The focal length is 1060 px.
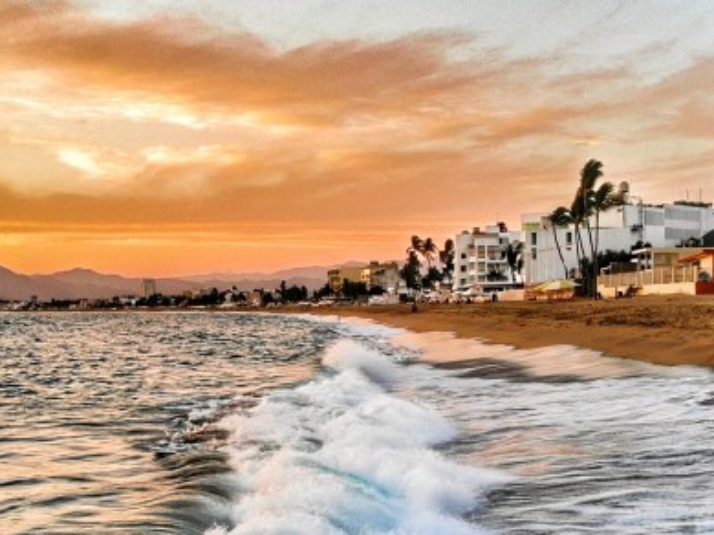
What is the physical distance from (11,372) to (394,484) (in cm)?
2979

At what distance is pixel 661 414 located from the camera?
16884 mm

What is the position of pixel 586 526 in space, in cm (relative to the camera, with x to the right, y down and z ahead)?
(198, 225, 928)

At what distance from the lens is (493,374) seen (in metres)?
29.9

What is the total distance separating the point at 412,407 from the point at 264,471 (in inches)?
280

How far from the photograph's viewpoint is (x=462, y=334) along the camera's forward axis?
5876cm

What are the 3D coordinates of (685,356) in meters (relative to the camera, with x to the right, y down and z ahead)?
(8.30, 2.29, 27.47)

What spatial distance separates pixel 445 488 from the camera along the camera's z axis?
11189mm

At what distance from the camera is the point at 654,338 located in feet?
116

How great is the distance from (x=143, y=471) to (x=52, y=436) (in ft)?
17.4

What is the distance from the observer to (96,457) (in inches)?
598

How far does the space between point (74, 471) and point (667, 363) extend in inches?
679

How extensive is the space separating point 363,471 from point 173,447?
4441mm

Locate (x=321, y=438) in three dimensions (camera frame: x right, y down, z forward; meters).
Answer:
(-0.53, 2.50, 15.35)

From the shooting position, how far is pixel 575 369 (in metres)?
28.5

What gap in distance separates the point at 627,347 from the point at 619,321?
56.1ft

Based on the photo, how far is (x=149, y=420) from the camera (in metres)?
20.6

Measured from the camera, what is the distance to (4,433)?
1870cm
